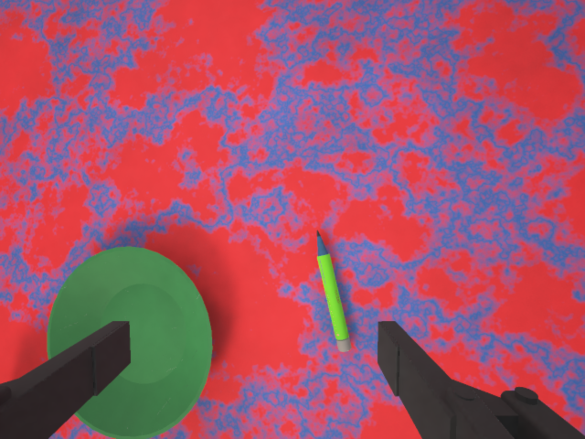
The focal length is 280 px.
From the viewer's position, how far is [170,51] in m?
0.275

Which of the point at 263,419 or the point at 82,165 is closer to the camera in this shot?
the point at 263,419

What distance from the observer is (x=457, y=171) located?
22.1 cm

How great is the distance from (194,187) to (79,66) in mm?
186

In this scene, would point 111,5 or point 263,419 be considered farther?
point 111,5

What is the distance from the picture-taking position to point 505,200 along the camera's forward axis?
0.213 meters

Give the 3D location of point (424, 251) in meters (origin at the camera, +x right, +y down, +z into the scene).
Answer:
(0.103, 0.025, 0.221)

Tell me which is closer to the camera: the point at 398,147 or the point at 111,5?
the point at 398,147

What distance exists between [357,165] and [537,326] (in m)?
0.175

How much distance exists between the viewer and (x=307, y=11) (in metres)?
0.252

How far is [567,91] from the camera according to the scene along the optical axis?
211 millimetres

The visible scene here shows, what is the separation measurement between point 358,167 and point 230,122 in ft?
0.401

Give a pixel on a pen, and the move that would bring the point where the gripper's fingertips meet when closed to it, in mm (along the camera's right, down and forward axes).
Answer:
[333, 296], offset (48, 8, 101)

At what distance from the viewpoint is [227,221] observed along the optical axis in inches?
9.95

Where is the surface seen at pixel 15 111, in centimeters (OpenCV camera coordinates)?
(-29.7, -11.6, 30.5)

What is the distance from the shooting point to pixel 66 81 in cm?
29.6

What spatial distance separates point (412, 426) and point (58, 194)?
0.381 metres

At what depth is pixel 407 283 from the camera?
222 millimetres

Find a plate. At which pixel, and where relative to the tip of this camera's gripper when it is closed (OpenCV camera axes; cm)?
[154,338], offset (-10.6, 5.4, 13.3)
